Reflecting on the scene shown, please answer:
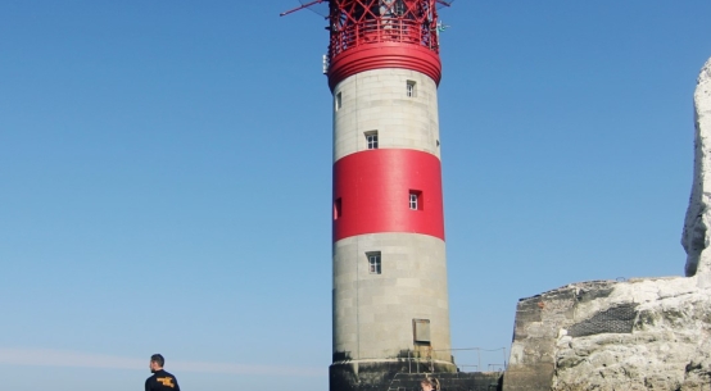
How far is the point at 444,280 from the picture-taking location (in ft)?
112

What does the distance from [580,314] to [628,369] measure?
315 centimetres

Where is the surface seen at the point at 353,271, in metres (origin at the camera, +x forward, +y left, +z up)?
(33.26, 0.09, -2.98)

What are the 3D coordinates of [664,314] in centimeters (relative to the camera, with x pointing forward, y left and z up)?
(2841, -1025, -398)

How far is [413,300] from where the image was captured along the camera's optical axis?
107 ft

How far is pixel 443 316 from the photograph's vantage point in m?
33.6

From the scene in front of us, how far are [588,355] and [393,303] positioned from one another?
24.6 feet

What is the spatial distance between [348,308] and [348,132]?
23.9ft

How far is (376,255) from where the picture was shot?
33.2m

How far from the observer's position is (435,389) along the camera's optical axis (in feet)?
46.9

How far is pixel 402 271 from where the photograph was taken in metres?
32.6

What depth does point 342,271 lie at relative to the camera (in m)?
33.7

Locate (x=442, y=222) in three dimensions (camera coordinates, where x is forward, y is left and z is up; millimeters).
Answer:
(34663, -3519, -1107)

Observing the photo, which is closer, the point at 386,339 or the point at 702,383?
the point at 702,383

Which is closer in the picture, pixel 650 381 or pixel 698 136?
pixel 650 381

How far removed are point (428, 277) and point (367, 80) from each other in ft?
28.1

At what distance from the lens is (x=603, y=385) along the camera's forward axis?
90.2 ft

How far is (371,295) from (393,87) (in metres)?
8.61

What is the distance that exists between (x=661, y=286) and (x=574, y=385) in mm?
4919

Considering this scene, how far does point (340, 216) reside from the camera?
34.5 m

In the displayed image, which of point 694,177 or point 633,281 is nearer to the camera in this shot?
point 633,281
